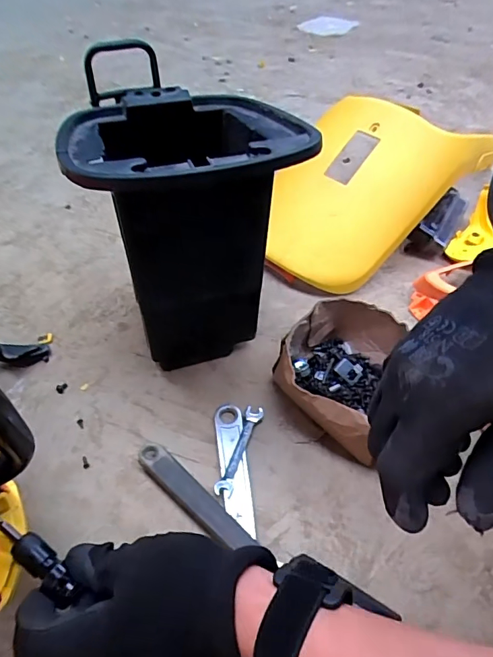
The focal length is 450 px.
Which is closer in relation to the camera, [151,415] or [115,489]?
[115,489]

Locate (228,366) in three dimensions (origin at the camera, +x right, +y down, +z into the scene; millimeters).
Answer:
(-27, 58, 696)

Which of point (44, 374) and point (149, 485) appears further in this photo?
point (44, 374)

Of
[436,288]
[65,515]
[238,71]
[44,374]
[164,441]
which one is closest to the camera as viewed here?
[65,515]

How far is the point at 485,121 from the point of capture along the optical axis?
1.321 m

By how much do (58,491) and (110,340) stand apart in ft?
0.809

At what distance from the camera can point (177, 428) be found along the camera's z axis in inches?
24.48

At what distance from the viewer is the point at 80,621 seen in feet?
0.771

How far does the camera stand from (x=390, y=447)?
22.5 centimetres

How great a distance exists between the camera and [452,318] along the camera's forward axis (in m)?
0.220

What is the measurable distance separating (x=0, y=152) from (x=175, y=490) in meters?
1.002

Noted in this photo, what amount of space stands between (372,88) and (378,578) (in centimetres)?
146.2

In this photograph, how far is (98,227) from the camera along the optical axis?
91.9 cm

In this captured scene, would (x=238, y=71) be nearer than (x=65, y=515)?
No

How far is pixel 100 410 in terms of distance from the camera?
637 mm

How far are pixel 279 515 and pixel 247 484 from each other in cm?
5.2

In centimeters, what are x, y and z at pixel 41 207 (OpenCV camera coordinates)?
(-43.1, -25.4, 95.4)

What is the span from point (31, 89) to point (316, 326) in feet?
4.115

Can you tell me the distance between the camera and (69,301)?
77.8 centimetres

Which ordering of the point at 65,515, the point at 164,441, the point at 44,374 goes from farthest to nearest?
the point at 44,374
the point at 164,441
the point at 65,515

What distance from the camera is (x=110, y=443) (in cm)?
60.4

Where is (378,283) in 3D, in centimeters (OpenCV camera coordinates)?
(23.9, -8.1, 81.9)

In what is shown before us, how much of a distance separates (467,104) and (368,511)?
131.6cm
